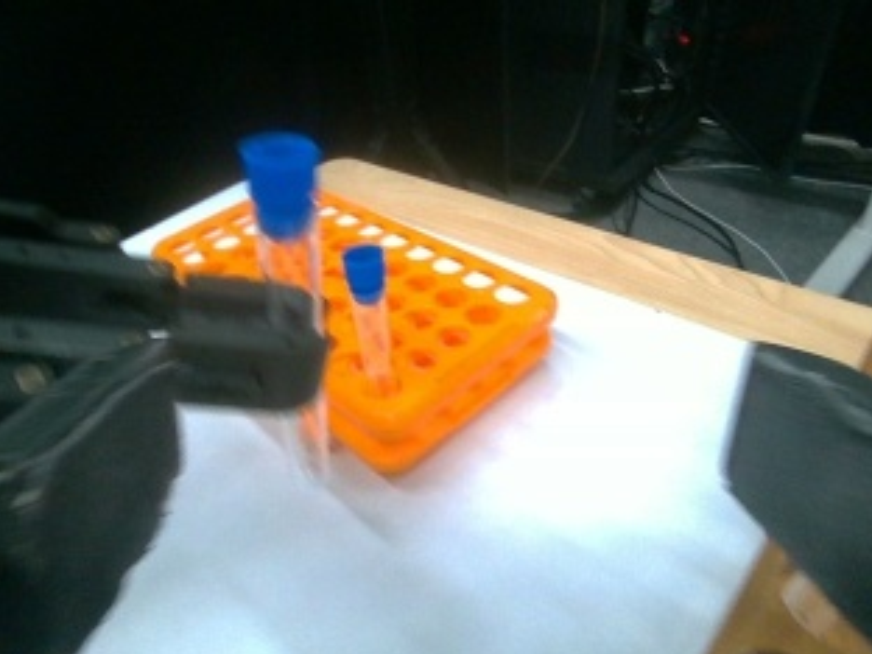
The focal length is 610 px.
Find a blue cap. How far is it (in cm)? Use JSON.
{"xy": [280, 155], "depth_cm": 13.3}
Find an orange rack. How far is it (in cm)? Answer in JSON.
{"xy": [470, 314], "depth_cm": 30.6}
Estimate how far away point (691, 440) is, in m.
0.284
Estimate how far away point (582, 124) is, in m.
1.461
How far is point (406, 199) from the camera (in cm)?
55.8
